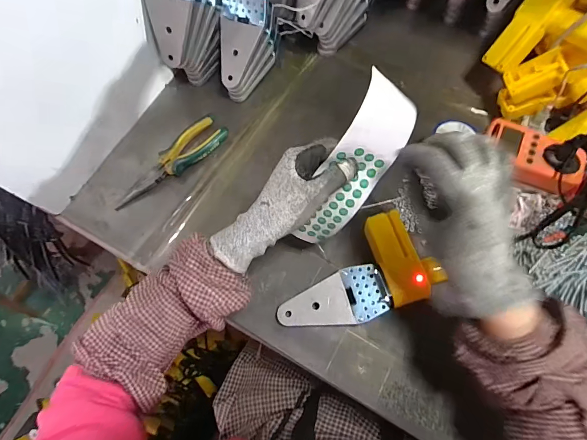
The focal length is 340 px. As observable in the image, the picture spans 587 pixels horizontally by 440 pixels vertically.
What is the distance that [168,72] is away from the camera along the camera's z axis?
0.575 meters

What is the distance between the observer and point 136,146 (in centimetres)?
54.0

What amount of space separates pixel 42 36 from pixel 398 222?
46.7 centimetres

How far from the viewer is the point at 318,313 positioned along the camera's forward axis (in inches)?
17.02

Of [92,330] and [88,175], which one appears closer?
[92,330]

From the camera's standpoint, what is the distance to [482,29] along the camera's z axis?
0.602 m

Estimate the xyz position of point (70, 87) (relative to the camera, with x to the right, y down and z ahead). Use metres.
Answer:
(-0.285, -0.169, 0.435)

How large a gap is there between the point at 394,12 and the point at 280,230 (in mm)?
568

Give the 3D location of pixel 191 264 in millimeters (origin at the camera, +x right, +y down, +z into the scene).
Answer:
(-95, 41, 318)

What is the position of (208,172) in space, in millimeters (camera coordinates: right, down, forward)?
(-131, -72, 524)

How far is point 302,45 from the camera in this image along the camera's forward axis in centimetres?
63.1

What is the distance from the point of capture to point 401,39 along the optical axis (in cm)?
63.5

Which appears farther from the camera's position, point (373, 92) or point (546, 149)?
point (546, 149)

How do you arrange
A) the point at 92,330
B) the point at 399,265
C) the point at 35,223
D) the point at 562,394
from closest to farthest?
1. the point at 562,394
2. the point at 92,330
3. the point at 399,265
4. the point at 35,223

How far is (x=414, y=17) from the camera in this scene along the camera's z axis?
64.7cm

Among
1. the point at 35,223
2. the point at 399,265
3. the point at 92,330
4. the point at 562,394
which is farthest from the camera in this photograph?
the point at 35,223

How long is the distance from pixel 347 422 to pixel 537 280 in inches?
14.40

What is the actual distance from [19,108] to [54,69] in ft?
0.201

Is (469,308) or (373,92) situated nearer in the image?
(469,308)

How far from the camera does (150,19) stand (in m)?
0.478

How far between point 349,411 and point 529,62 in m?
0.616

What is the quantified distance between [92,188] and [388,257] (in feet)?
1.468

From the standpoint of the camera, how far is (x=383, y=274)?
0.419 meters
